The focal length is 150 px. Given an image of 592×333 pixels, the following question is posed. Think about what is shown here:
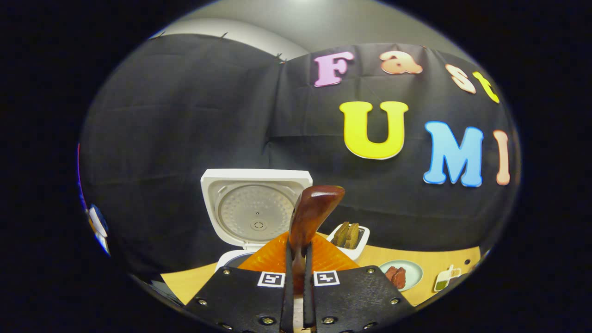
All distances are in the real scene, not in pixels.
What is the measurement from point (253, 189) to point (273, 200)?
0.051 m

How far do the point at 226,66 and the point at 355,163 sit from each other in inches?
50.00

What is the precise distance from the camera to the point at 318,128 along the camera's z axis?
0.809 meters

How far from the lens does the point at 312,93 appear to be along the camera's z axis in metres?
0.827

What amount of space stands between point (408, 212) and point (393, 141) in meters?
0.372

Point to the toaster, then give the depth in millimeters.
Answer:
[357,251], 323 millimeters

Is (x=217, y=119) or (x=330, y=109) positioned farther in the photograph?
(x=217, y=119)

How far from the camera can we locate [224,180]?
0.865ft

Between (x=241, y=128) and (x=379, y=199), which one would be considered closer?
(x=379, y=199)

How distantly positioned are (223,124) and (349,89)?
855 mm

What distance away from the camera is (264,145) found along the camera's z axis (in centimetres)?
109.5

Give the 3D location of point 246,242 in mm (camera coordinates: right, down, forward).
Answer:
(-136, 221, 330)

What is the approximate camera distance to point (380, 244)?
56.4cm

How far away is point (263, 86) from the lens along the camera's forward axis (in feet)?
3.492

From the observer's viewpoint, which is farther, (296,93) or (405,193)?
(296,93)

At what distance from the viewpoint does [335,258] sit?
3.41 inches

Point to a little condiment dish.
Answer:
[444,279]

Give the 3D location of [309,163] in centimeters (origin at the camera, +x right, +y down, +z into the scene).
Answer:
(6.9, -3.6, 85.2)

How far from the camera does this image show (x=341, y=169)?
2.412ft
